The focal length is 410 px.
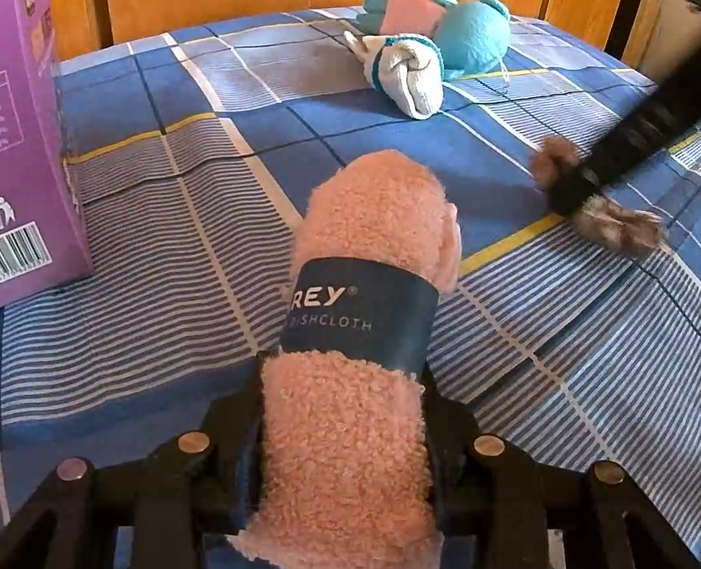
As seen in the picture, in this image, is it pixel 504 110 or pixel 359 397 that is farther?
pixel 504 110

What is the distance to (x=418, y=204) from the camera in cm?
11.5

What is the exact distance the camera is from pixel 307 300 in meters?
0.10

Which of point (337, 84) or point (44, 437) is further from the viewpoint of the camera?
point (337, 84)

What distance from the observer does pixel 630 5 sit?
2.319 ft

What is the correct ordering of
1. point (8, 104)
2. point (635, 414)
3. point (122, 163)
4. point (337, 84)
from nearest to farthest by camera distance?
point (8, 104) → point (635, 414) → point (122, 163) → point (337, 84)

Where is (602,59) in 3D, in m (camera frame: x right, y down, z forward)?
(0.381, -0.325, 0.458)

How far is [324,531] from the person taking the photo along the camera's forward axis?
70 millimetres

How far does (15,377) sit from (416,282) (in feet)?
0.44

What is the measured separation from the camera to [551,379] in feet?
0.43

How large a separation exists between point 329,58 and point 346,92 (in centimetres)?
6.2

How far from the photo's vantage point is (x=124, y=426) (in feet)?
0.34

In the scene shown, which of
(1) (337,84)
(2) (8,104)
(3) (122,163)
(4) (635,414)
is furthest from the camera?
(1) (337,84)

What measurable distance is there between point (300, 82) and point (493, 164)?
14.1cm

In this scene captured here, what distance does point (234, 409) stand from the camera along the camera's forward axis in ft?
0.29

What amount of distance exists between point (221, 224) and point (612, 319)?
0.559 ft

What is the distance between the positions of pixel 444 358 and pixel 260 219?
3.67 inches

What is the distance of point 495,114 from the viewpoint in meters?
0.26

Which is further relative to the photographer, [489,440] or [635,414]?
[635,414]

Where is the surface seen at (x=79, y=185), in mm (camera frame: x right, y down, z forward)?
(-132, -46, 164)

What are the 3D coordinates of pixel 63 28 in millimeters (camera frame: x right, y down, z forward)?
(-286, -251, 275)

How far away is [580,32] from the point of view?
0.71 meters
